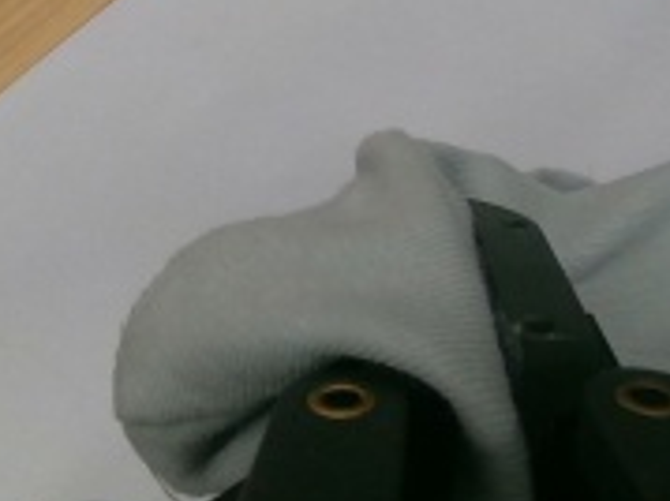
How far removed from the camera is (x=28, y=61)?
410 millimetres

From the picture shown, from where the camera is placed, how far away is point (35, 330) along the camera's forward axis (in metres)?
0.353

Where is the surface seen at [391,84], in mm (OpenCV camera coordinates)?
(26, -77, 373)

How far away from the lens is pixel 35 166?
1.222 ft

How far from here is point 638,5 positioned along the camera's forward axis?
37.5 cm

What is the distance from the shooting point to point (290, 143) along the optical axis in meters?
0.368

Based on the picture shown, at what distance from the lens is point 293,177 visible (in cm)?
36.4

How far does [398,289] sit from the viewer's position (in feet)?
0.286

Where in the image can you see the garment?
(316, 300)

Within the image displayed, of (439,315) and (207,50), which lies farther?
(207,50)

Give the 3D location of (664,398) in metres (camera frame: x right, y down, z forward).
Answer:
(0.030, 0.013, 0.074)

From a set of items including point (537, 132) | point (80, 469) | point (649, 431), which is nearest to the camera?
point (649, 431)

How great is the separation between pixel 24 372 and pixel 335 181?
0.156 metres

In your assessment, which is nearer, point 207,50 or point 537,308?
point 537,308

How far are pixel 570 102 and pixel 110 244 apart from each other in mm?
216

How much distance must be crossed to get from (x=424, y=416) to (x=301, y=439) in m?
0.017

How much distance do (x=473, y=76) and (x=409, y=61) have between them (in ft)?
0.099

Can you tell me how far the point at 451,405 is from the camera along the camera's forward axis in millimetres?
81
